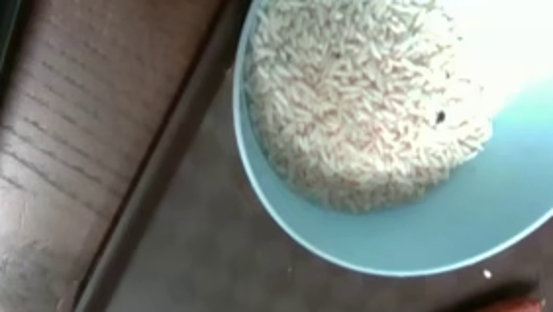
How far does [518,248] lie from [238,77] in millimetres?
152

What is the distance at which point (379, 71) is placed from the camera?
0.703ft

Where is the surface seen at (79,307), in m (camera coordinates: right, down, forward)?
(-0.072, 0.055, 0.221)

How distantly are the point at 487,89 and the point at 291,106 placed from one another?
72 mm

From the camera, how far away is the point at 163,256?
234 millimetres

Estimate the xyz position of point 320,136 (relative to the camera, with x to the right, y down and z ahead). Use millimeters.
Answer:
(13, -6, 212)

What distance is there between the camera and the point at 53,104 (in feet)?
0.690

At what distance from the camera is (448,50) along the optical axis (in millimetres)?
226

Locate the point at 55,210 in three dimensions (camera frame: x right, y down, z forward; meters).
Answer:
(-0.080, 0.019, 0.221)

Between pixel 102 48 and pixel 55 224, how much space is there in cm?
6.6

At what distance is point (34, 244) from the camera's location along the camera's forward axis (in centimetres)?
22.3

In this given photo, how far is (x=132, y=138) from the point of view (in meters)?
0.221

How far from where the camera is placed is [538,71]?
228mm

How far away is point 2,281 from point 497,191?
0.178m

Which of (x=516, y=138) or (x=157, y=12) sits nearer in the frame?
(x=157, y=12)

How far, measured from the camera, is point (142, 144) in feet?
0.729

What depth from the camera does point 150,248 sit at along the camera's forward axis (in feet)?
0.759

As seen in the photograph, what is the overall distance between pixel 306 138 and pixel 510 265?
120mm

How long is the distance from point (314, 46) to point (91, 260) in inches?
4.35

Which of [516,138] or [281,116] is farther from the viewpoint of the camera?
[516,138]
